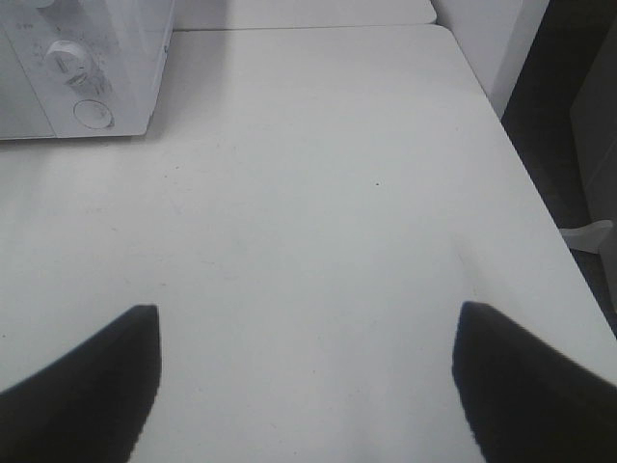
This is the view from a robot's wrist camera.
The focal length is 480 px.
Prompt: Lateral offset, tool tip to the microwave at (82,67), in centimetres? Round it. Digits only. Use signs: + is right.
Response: -19

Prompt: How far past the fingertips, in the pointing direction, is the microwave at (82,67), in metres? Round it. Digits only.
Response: 0.35

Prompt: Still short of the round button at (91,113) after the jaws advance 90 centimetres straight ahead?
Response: No.

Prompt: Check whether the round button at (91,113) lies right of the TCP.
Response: No.

